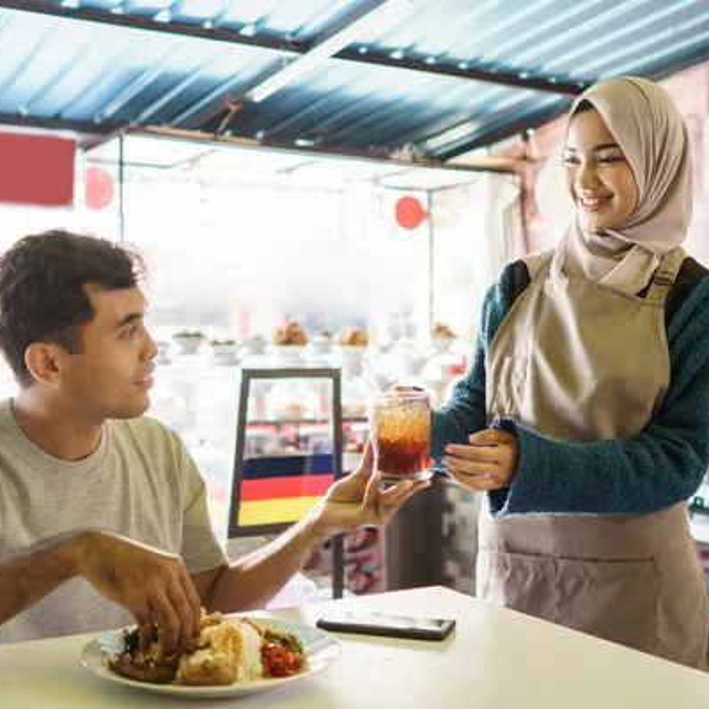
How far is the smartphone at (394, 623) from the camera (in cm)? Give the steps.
Edges: (317, 618), (453, 631)
Real size across the view ≈ 20.8 cm
Size in pixels = √((453 - 317)² + (631 - 618)²) = 137 px
Focal length ≈ 1040 px
Distance = focal length × real size / size in pixels = 1040 × 20.8 / 137 = 157.9 cm
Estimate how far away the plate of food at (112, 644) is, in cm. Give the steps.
Edges: (89, 670), (338, 641)
Real size across the view ≈ 32.1 cm
Size in pixels = √((338 - 89)² + (670 - 641)²) = 251 px
Distance = focal length × real size / size in pixels = 1040 × 32.1 / 251 = 133.0 cm
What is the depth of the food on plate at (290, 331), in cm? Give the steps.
Edges: (272, 337), (307, 337)
Real size across the view ≈ 16.9 cm
Size in pixels = 307 - 272 = 35 px
Distance = focal length × real size / size in pixels = 1040 × 16.9 / 35 = 502.2 cm
